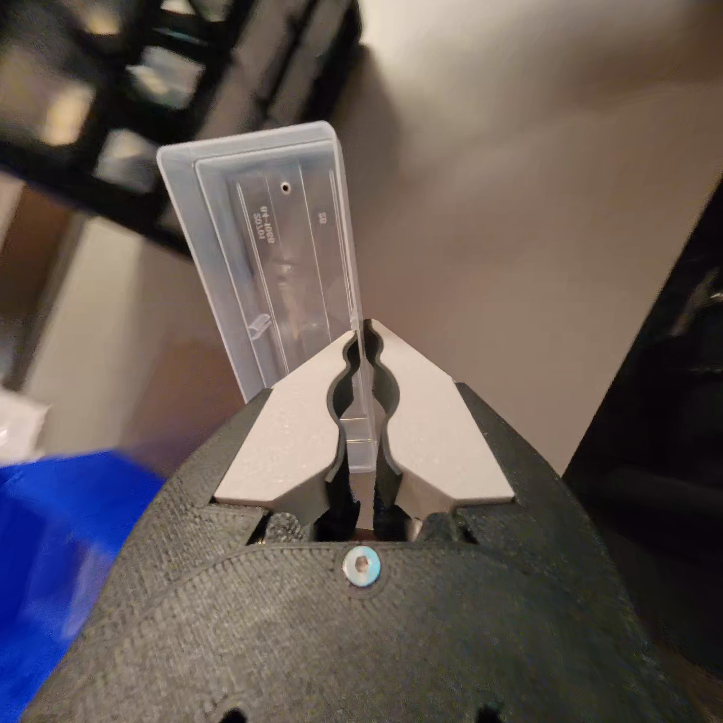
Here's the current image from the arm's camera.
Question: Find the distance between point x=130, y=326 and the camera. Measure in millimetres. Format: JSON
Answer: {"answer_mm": 345}

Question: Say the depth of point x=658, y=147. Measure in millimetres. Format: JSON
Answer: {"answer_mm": 239}

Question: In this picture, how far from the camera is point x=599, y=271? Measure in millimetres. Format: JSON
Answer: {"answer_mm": 247}

